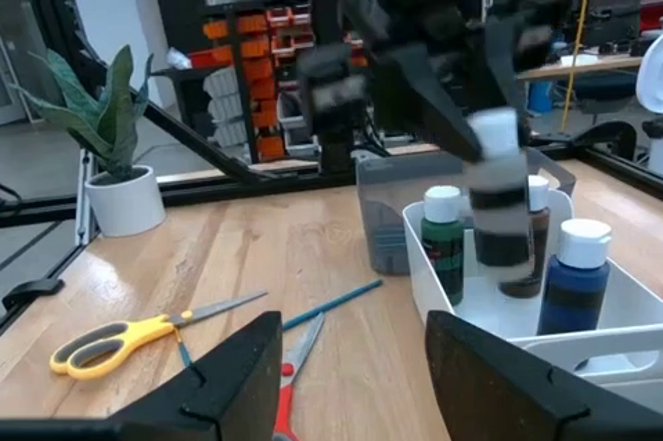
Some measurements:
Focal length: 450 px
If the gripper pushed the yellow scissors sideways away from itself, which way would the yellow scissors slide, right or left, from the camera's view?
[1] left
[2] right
1
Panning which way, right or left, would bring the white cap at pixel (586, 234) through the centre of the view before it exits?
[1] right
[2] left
1
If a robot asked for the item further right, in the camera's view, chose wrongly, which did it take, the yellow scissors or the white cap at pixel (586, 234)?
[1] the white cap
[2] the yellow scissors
2
